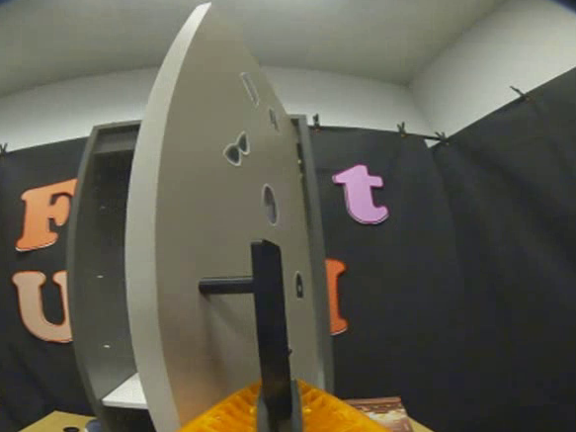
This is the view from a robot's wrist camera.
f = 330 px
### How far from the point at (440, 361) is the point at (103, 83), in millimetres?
2631mm

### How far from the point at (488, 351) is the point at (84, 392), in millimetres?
1394mm

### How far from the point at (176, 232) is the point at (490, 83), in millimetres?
2261mm

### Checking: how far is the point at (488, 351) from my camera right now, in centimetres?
83.1cm

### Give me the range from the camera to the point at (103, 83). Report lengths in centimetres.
178.0cm

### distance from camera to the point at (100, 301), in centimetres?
49.4cm

